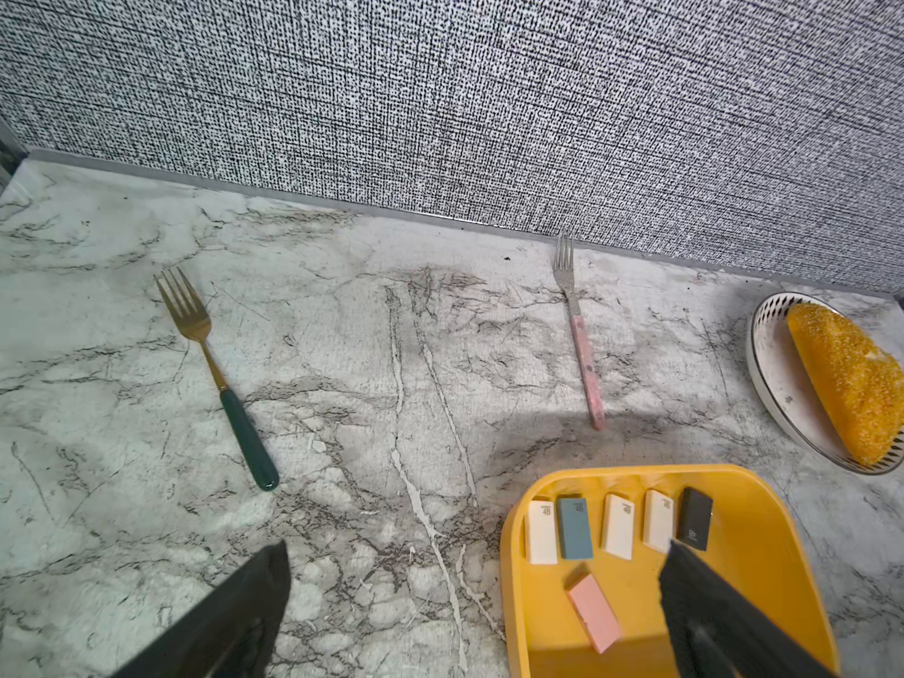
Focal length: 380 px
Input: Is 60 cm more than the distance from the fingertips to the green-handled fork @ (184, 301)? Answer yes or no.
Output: yes
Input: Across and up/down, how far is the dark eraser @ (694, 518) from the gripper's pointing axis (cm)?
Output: right: 20.5 and down: 19.5
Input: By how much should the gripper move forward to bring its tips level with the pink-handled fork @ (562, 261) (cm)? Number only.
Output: 36.8
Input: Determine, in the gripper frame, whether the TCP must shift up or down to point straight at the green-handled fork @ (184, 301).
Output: down
